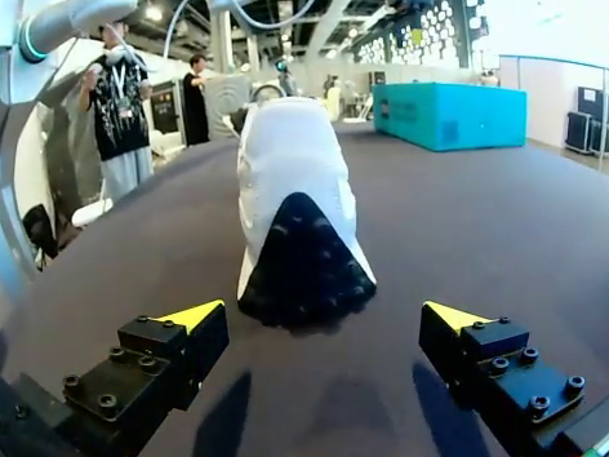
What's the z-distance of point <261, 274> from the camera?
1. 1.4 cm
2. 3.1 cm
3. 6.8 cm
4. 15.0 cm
4. 15.0 cm
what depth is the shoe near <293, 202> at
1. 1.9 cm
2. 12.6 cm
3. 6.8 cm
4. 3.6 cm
2. 12.6 cm
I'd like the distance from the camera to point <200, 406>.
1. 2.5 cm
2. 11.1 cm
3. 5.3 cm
2. 11.1 cm
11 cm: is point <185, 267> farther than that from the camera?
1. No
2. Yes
2. Yes
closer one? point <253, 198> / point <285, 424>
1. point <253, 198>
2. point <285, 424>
2. point <285, 424>
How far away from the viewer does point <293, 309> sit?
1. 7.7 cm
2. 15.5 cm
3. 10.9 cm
2. 15.5 cm
